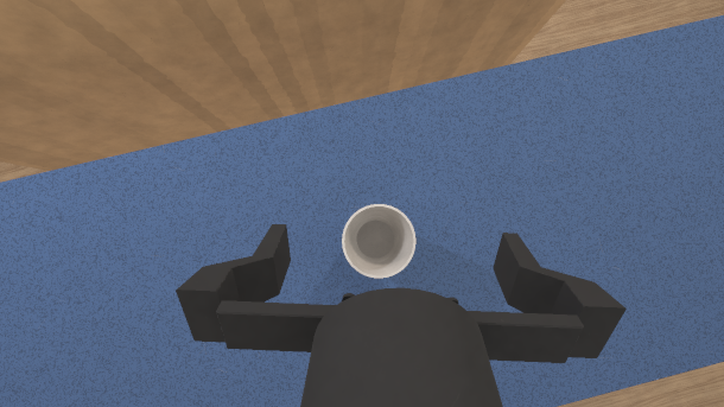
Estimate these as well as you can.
In camera coordinates, the cup at <379, 241> has a depth of 52 cm.
The Euclidean distance from the surface at <622, 158> to the cup at <379, 241> measures 40 cm.
The estimated depth of the surface at <256, 52> from the camera is 87 cm.
From the surface at <586, 131> to the surface at <279, 299> it is 54 cm.
The range from the camera to the surface at <622, 158> is 54 cm.
Measured point to point, the surface at <256, 52> and the surface at <476, 120> are 60 cm apart.
